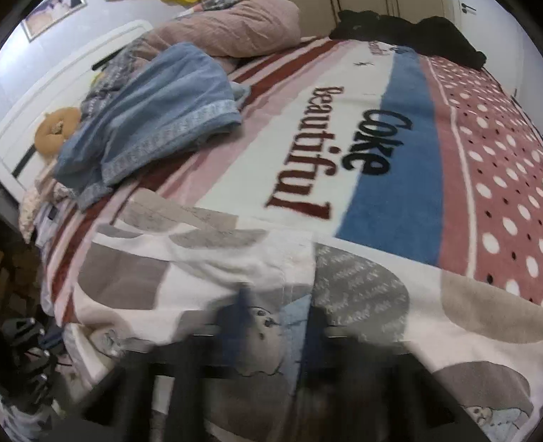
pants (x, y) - [161, 105]
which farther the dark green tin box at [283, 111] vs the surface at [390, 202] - No dark green tin box visible.
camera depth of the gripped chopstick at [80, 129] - No gripped chopstick in this image.
